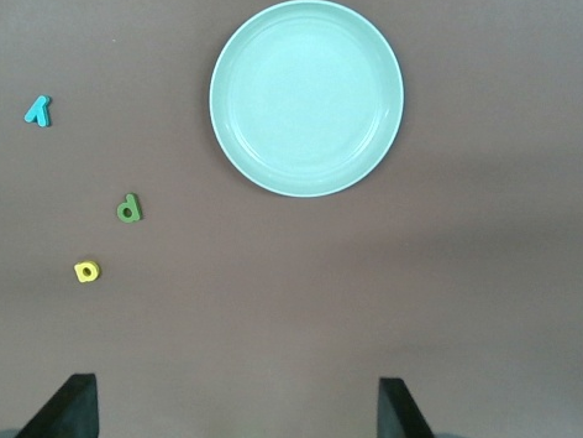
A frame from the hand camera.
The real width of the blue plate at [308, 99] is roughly 198mm.
